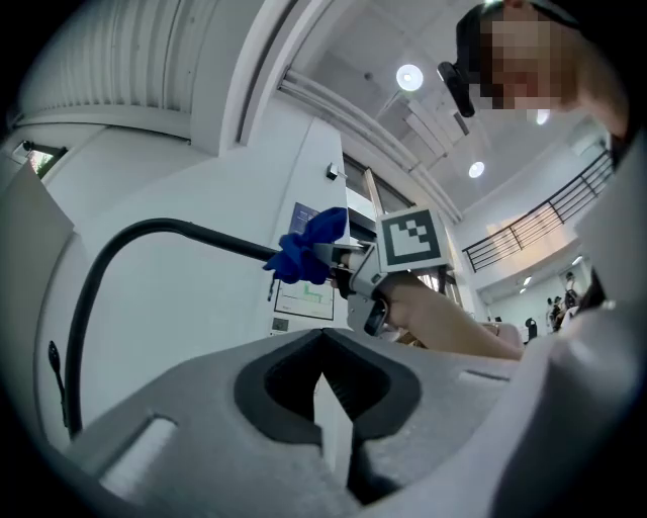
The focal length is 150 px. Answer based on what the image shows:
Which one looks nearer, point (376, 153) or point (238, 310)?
point (238, 310)

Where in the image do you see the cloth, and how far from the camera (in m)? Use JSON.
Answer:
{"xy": [304, 258], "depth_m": 0.210}

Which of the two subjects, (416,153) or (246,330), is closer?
(246,330)

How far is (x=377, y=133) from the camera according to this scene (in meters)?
2.381

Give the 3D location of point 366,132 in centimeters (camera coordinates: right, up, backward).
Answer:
(80.2, 235.2, -235.4)

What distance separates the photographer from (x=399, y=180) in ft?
10.147

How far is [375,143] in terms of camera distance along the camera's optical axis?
2.529 m

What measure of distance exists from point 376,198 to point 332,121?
5.376 ft

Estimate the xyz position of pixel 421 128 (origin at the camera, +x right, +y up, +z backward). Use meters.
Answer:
(2.017, 2.656, -2.294)

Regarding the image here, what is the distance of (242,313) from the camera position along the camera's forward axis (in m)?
0.548

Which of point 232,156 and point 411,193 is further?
point 411,193

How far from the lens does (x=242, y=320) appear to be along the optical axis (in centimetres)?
53.5

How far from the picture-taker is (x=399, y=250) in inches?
5.30

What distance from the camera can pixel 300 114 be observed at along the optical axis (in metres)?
1.787

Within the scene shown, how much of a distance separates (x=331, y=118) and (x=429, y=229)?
10.388 feet

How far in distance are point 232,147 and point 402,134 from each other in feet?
11.028

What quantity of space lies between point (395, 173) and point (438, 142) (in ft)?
4.239

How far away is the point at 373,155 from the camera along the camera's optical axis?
268.0 centimetres
